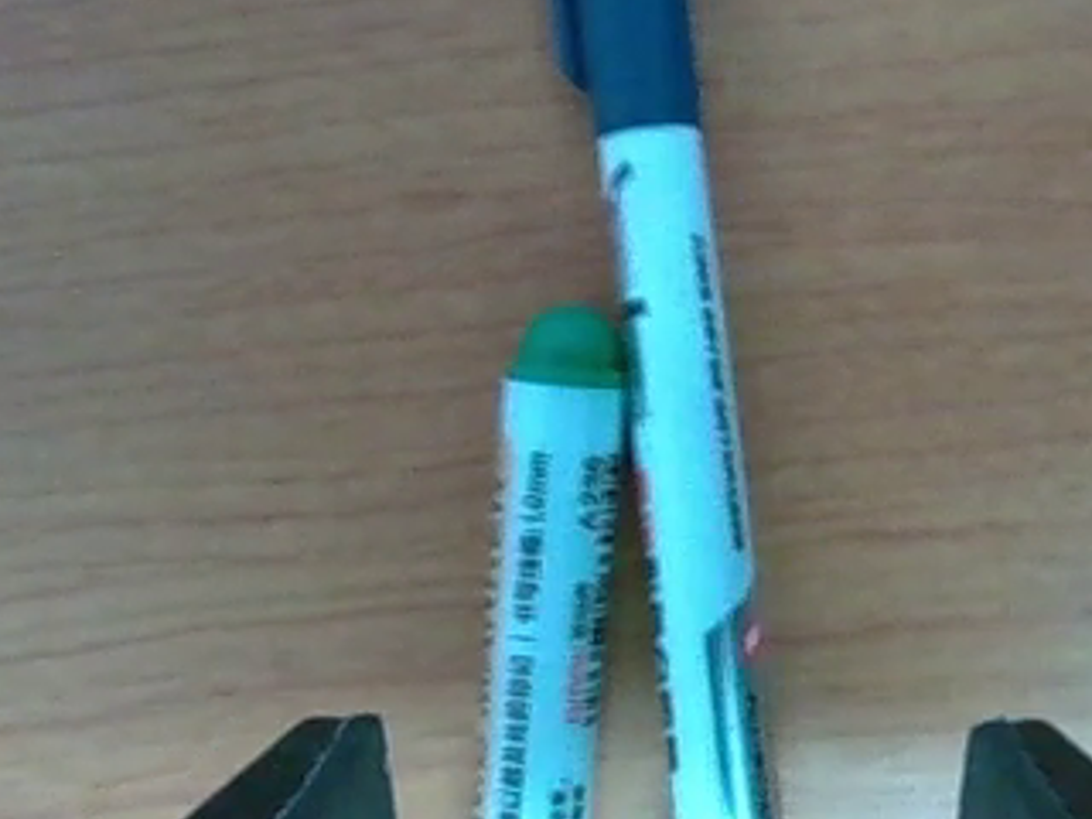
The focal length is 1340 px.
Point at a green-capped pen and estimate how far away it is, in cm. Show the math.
Pixel: (554, 626)
Endpoints: (488, 717), (594, 723)
Apparent span = √((594 − 488)² + (723 − 717)²) = 106 px
Real span ≈ 1.0 cm
Depth = focal length × real span ÷ apparent span = 1340 × 1.0 ÷ 106 = 12.6 cm
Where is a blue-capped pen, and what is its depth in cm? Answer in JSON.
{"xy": [677, 520], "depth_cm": 12.6}
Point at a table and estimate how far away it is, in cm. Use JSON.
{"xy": [1, 8], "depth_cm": 14.4}
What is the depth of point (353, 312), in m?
0.140
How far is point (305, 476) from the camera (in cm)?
14.0
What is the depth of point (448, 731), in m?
0.138
